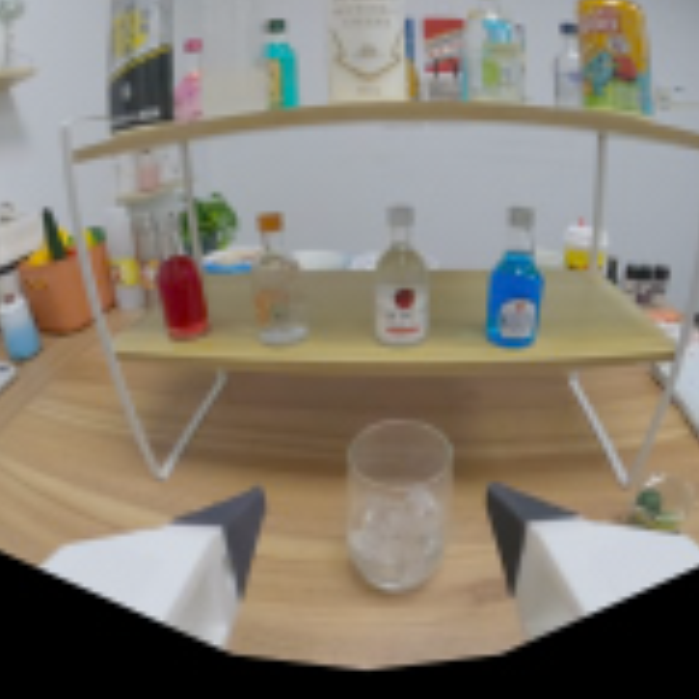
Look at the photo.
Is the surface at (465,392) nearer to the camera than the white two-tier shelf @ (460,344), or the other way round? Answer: Closer: the white two-tier shelf @ (460,344)
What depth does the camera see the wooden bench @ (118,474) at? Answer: About 40.2 cm from the camera.
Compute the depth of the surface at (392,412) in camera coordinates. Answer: Depth: 49.6 cm.
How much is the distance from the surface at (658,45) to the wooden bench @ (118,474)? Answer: approx 274.5 cm
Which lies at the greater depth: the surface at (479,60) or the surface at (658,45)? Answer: The surface at (658,45) is more distant.
